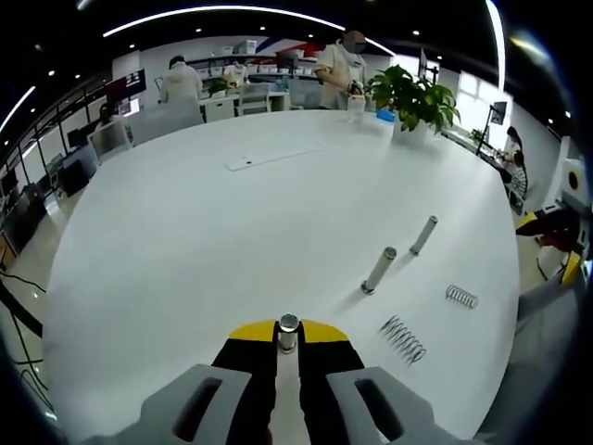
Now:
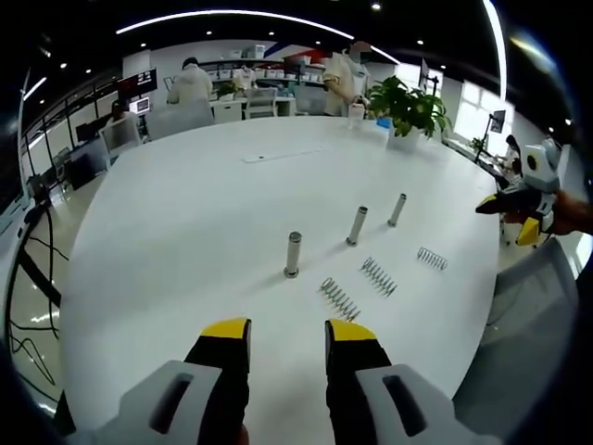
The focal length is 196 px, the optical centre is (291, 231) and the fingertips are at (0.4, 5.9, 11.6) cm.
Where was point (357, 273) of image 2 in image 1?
[375, 336]
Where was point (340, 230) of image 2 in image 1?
[348, 258]
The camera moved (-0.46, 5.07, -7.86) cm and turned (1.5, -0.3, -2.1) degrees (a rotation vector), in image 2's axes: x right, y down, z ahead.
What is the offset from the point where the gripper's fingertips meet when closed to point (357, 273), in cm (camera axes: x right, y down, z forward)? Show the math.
Same point in image 1: (375, 336)
Lens distortion: too large to triangulate
Depth ~ 22.8 cm
Right of the camera ~ 8.0 cm
Down from the camera ~ 5.2 cm
From the fingertips = (right, down, depth) - fingertips = (8.0, 5.2, 22.8) - (0.4, 5.9, 11.6) = (7.6, -0.7, 11.2) cm
Would the fingertips close on that exact spot? no
